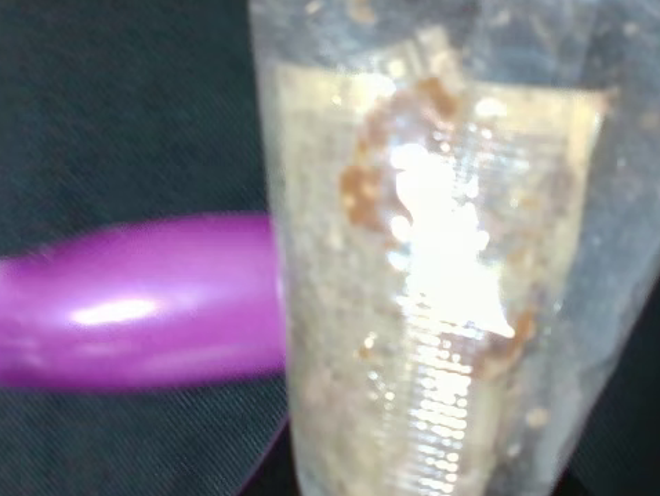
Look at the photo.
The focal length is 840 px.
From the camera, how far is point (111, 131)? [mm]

About 276 millimeters.

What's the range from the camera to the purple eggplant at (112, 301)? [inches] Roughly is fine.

10 inches.

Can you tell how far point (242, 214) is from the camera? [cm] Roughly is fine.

Depth: 25 centimeters.

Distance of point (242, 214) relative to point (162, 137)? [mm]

Estimated: 44 millimeters.

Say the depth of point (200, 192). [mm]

It's 278 millimeters away.

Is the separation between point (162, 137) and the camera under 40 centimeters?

yes

